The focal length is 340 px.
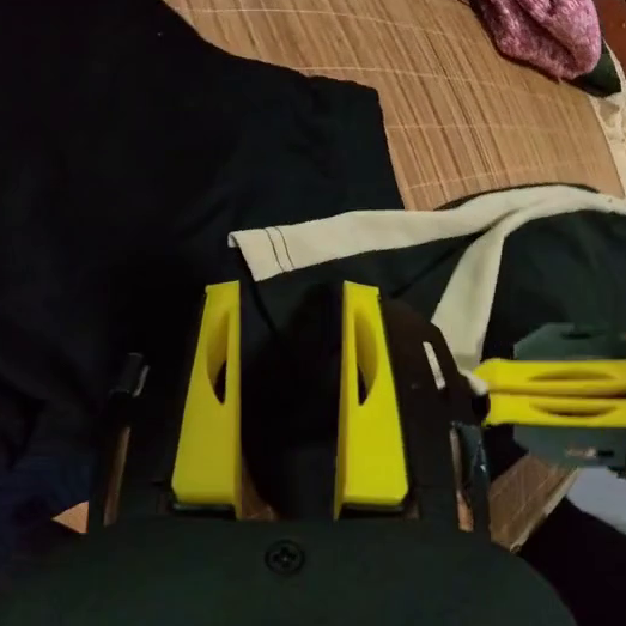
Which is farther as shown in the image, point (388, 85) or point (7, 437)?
point (388, 85)

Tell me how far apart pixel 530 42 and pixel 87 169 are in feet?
2.354

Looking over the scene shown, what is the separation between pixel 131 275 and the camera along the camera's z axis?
184 millimetres

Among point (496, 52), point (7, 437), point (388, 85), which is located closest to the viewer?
point (7, 437)

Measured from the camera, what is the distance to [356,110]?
27.7 cm

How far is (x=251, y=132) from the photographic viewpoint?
23.6 centimetres

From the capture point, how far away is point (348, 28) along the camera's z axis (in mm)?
305

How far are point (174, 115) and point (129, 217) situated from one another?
7.0cm

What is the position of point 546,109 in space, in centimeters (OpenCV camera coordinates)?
(49.1, -40.4, 52.0)

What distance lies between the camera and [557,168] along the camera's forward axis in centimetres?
50.3

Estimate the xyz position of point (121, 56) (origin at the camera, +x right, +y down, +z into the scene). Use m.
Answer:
(-0.093, -0.126, 0.119)

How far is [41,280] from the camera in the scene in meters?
0.134

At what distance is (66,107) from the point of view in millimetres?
108

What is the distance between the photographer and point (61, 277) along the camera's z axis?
14.5 cm

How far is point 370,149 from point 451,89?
0.725 feet

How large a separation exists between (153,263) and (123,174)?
60mm

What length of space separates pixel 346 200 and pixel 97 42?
0.713ft

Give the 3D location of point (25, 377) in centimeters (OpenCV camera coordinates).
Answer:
(-14.3, 3.5, 12.9)

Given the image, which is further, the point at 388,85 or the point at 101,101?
the point at 388,85

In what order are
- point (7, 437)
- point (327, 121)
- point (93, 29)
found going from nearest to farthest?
point (93, 29) < point (7, 437) < point (327, 121)

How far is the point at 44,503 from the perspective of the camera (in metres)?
0.171

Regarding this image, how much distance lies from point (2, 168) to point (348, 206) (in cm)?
24.4

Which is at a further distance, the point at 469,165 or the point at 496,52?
the point at 496,52
